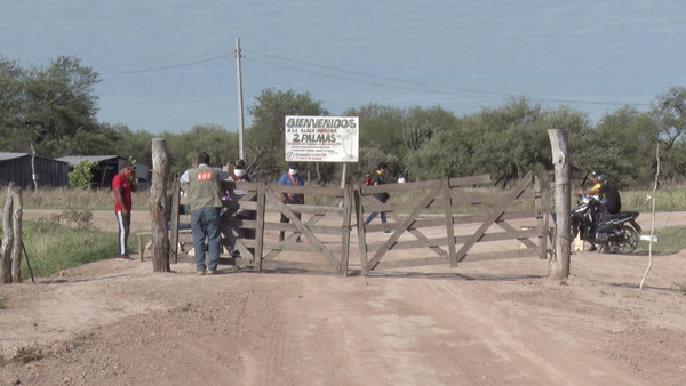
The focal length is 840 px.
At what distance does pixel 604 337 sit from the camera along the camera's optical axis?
29.4ft

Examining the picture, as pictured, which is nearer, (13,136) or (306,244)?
(306,244)

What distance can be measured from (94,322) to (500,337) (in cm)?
452

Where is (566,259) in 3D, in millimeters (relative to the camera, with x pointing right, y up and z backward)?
(3354, -1004, -12625)

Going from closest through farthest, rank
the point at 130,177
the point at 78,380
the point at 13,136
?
the point at 78,380 → the point at 130,177 → the point at 13,136

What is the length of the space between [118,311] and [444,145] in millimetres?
47221

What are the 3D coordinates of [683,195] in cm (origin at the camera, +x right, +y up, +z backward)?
(1580, -13, -3909)

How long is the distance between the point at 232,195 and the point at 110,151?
2416 inches

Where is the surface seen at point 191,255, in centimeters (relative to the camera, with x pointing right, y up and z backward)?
(-253, -104, -1406)

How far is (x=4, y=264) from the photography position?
1226 centimetres

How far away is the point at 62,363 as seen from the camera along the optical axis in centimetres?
758

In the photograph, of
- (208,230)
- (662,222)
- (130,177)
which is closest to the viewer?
(208,230)

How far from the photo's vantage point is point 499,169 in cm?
5384

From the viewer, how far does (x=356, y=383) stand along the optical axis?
714cm

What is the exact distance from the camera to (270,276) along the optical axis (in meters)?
13.0

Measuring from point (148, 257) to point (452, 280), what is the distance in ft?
20.6

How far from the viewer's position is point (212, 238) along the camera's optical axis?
1293 centimetres

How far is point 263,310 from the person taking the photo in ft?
33.7

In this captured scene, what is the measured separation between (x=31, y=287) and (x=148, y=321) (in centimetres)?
335

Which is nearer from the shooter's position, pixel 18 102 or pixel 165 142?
pixel 165 142

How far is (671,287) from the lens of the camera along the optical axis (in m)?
13.5

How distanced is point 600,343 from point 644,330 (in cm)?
96

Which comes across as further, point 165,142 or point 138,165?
point 138,165
